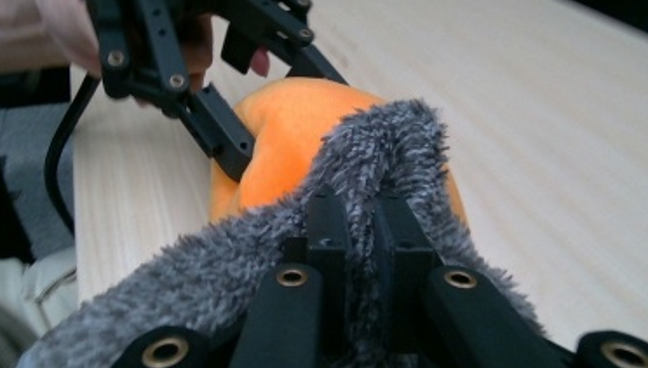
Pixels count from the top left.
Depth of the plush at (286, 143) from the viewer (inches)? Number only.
4.9
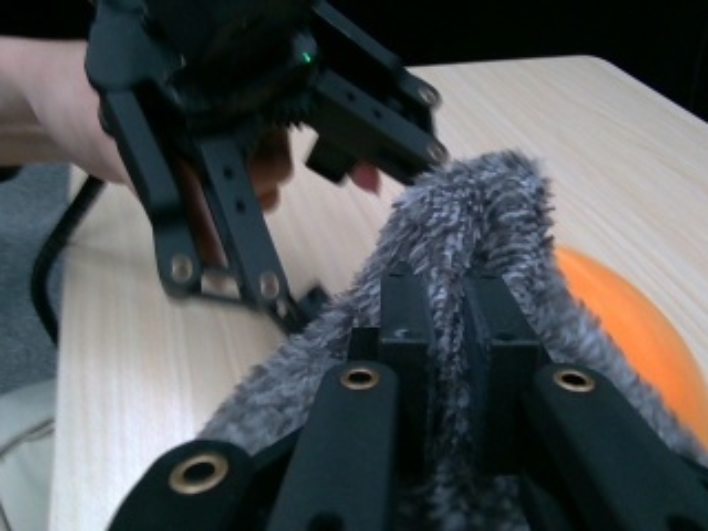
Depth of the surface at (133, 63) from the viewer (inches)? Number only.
5.3
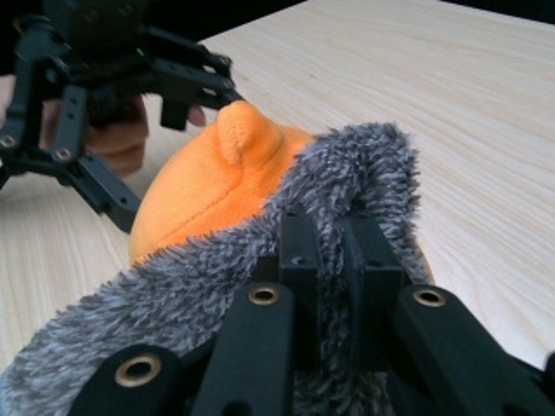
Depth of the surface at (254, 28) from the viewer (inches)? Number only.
22.3
